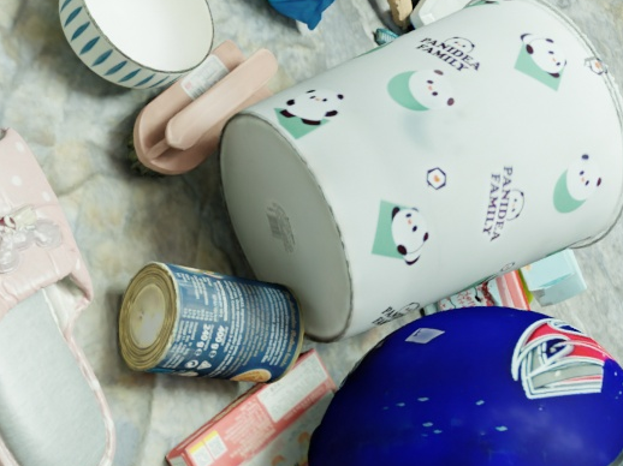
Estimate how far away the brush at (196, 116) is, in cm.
85.1
